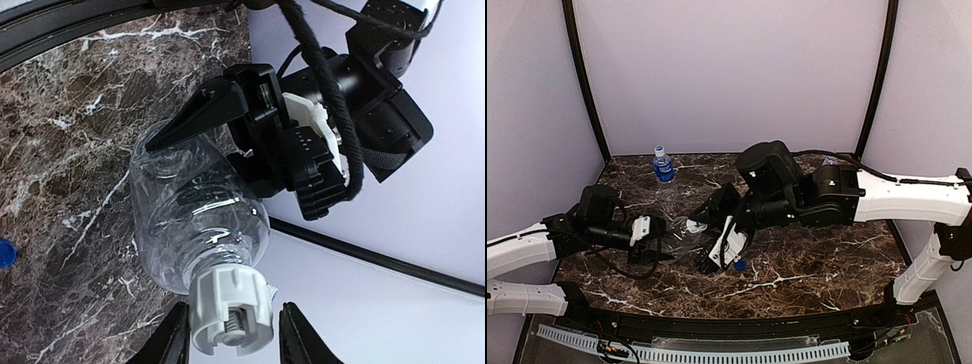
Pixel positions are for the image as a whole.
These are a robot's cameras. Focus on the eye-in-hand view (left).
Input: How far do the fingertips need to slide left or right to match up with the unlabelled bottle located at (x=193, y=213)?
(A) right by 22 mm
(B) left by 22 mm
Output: B
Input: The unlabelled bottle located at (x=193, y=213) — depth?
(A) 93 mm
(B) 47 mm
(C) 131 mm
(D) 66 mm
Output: C
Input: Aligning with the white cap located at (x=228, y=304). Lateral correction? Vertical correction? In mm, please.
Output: left by 3 mm, up by 12 mm
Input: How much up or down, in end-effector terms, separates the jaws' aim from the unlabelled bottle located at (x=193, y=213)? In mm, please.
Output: up by 16 mm
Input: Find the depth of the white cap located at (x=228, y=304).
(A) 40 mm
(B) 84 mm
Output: B
